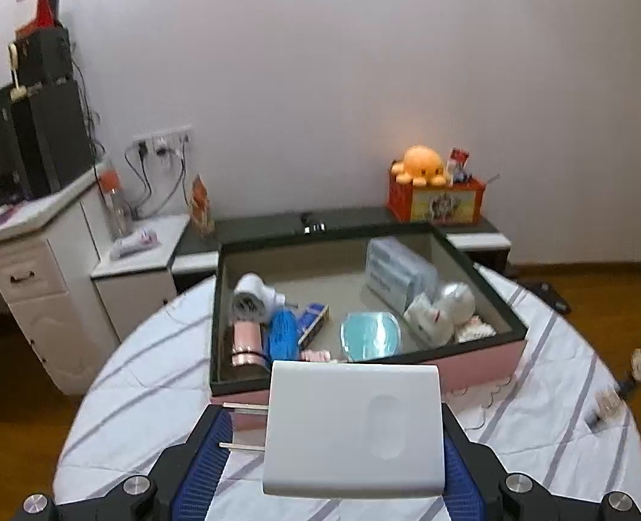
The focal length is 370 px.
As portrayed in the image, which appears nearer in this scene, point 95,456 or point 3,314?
point 95,456

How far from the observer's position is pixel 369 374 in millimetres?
101

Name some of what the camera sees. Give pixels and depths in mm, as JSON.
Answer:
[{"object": "white charger", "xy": [354, 430], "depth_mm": 91}]

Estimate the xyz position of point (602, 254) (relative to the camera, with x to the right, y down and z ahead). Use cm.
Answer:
(167.0, -10.3, 175.2)

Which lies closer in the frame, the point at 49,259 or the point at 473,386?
the point at 473,386

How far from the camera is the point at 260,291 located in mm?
375

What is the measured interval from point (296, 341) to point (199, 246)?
1.021 metres

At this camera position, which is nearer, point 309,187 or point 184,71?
point 184,71

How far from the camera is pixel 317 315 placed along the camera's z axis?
0.384 meters

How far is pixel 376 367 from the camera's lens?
0.103 metres

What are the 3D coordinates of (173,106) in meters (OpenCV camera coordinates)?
(-0.537, -0.587, 1.227)

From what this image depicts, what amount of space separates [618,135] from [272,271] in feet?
6.465

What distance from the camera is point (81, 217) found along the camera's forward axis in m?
1.064

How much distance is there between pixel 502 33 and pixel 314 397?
1.630 meters

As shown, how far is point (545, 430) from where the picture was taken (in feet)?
0.840

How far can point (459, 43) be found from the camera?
1.201 m

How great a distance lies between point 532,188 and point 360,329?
1586 mm

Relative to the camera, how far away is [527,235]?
5.403 feet
